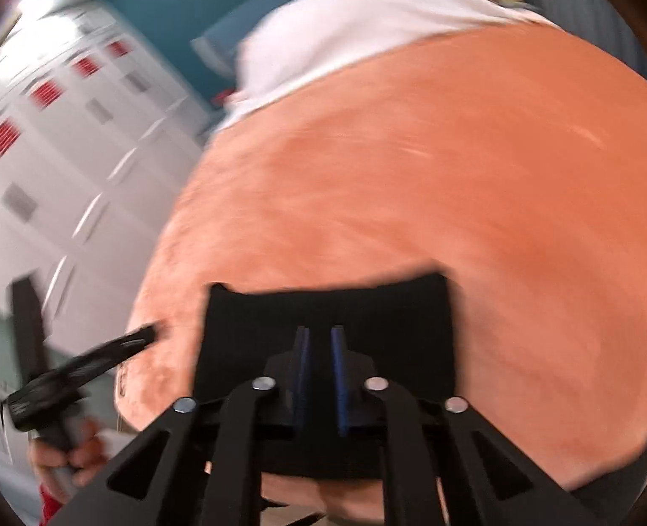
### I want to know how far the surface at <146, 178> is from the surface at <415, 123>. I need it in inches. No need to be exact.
61 inches.

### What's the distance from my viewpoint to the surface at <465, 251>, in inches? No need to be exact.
9 inches.

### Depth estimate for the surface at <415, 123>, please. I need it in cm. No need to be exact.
38 centimeters.

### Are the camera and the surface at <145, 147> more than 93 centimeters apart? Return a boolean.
True

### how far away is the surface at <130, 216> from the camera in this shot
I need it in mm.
1141 millimeters.

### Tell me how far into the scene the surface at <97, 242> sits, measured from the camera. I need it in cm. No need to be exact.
93 centimeters.

